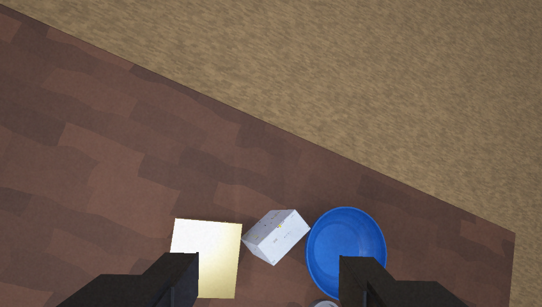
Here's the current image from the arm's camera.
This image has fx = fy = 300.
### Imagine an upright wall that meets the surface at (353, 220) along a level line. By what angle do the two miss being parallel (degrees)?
49

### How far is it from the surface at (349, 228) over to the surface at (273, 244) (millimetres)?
185

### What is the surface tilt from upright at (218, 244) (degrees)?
90

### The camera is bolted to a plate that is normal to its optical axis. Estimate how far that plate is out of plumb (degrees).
70

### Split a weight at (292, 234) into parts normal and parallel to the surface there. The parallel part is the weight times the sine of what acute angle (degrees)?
0

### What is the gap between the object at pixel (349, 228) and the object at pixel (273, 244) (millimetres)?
29

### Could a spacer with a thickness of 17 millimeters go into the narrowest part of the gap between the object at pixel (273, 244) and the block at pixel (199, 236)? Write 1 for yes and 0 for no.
0

